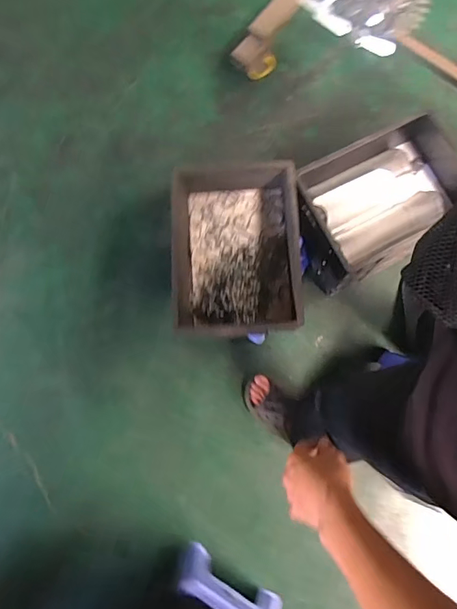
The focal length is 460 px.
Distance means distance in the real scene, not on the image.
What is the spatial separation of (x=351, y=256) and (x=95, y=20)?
1070 millimetres

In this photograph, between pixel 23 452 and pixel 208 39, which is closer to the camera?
pixel 23 452

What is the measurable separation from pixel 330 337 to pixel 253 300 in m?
0.36

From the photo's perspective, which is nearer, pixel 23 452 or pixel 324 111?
pixel 23 452

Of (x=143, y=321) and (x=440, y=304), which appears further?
(x=143, y=321)

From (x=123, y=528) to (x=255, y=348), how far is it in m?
0.54

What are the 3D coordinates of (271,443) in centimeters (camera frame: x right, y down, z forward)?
(11.2, 34.8, 118.6)

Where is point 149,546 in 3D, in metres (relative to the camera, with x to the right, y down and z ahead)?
(-0.188, 0.581, 1.171)

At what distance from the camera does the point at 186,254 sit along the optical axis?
36.08 inches

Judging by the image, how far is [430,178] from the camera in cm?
101.9

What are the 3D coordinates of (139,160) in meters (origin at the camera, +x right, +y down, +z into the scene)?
(-0.249, -0.411, 1.273)

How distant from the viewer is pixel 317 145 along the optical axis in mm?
1338

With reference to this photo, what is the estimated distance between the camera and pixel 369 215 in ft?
3.29

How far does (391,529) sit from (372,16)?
114.4 cm

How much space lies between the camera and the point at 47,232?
126.2 centimetres

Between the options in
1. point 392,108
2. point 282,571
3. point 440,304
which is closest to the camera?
point 440,304

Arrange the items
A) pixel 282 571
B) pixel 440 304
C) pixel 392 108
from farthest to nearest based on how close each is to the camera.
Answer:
1. pixel 392 108
2. pixel 282 571
3. pixel 440 304

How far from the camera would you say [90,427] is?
1.20m

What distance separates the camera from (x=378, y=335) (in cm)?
119.1

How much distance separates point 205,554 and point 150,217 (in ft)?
2.87

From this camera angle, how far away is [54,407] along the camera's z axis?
3.958 feet

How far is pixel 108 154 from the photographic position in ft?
4.15

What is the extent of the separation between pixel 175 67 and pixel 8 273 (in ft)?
2.48
